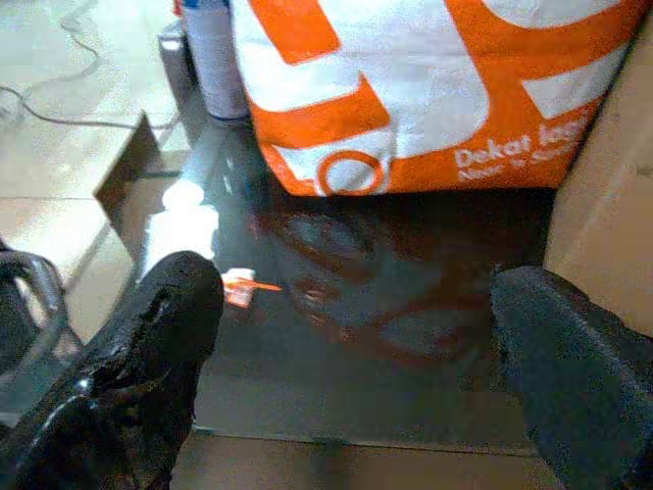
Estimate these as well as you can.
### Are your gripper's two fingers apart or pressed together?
The two dark fingers are apart, with a wide gap between them.

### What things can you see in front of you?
An orange-and-white bag, a dark glossy surface, a cylindrical container, a small orange-and-white item, a cable and a brown panel.

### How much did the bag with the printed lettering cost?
Can't tell from the photo.

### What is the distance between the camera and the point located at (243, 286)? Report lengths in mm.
The point located at (243, 286) sits about 318 millimeters away.

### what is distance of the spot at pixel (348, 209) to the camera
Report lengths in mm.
Roughly 377 millimeters from the viewpoint.

